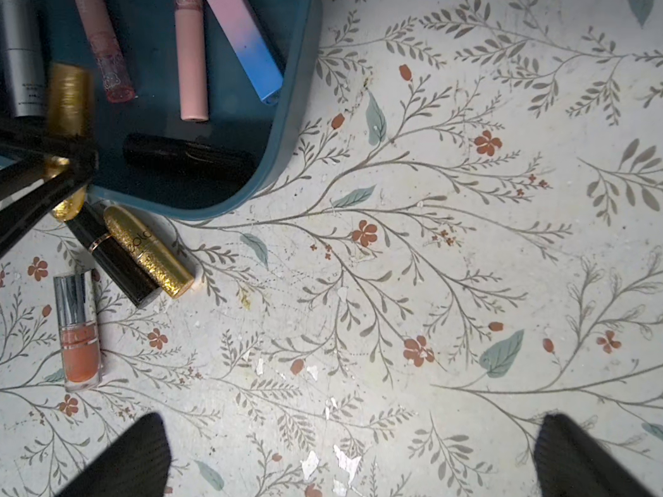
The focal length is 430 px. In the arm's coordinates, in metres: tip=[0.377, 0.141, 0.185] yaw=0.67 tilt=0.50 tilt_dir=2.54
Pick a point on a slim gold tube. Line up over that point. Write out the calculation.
Slim gold tube: pixel (156, 258)
Spot straight below the gripper: (406, 288)
Error right in the picture ~ -0.161 m
Error up in the picture ~ 0.014 m
Picture right, in the arm's axes = (cos(yaw), sin(yaw)) = (cos(0.67), sin(0.67)) = (0.784, 0.621)
Picture up, in the arm's axes = (-sin(yaw), cos(yaw)) = (-0.621, 0.784)
Move = error right * picture right + error up * picture up = -0.161 * (0.784, 0.621) + 0.014 * (-0.621, 0.784) = (-0.135, -0.089) m
Target = tip + move = (0.377, 0.141) + (-0.135, -0.089) = (0.242, 0.052) m
Distance to move = sqrt((-0.135)**2 + (-0.089)**2) = 0.162 m
Lined up before moving (within 0.02 m)? 0.162 >= 0.02, so no
